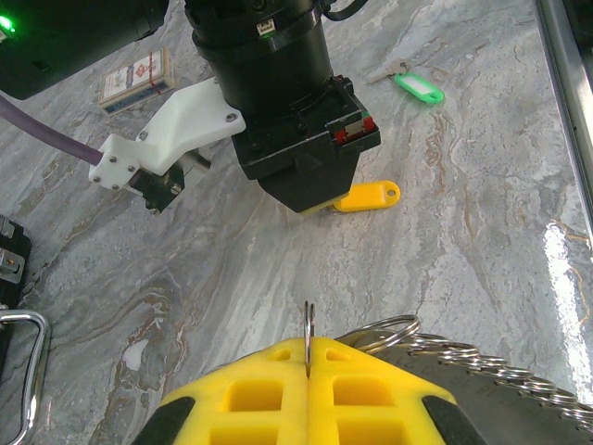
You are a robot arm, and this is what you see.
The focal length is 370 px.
If the robot collected items in top-down order as shown in the photo, which of the yellow key at pixel x=369, y=197 or the green key at pixel x=418, y=89 would be collected earlier? The green key.
To open up the sideways distance to the green key at pixel x=418, y=89, should the arm shift right or left as seen by the wrist camera? Left.
Would the NumPy slice img[:, :img.shape[1] // 2] include the green key at pixel x=418, y=89? No.
